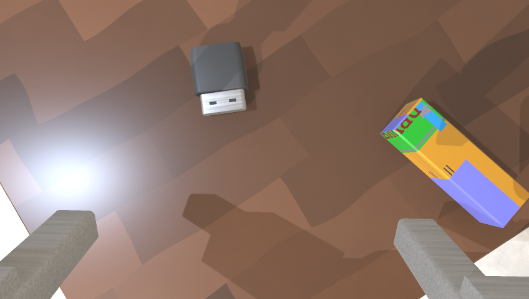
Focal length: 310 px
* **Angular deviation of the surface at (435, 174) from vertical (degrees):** 0 degrees
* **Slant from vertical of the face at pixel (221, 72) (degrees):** 90 degrees
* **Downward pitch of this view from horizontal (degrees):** 87 degrees
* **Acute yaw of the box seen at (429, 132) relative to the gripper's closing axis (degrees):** 40 degrees
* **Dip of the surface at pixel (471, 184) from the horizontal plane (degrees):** 0 degrees
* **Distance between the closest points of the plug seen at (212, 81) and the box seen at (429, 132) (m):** 0.07 m
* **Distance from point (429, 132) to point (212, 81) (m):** 0.10 m
